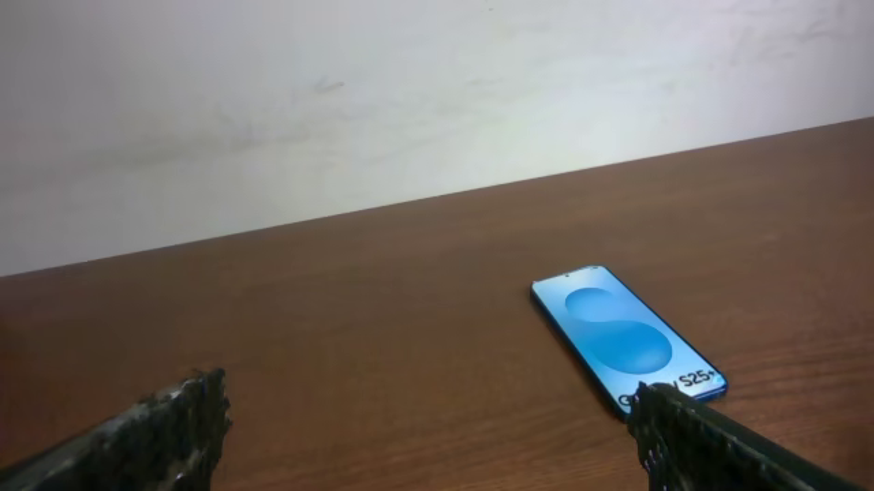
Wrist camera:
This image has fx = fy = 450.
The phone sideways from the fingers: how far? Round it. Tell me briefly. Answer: Best guess: 6 inches right.
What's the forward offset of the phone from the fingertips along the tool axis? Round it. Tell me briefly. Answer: Close to 7 inches.
